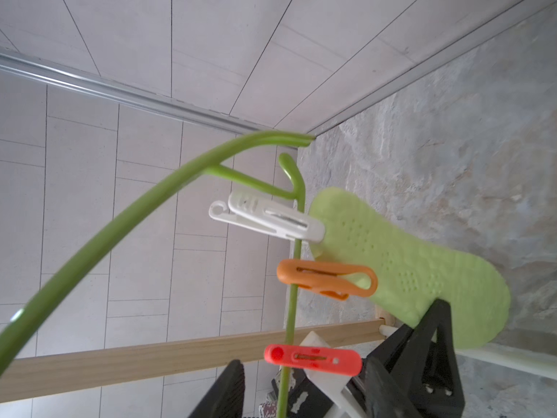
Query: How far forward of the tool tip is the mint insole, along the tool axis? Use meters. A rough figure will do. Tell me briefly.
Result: 0.10 m ahead.
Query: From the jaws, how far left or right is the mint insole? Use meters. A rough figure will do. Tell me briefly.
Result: Approximately 0.09 m right.
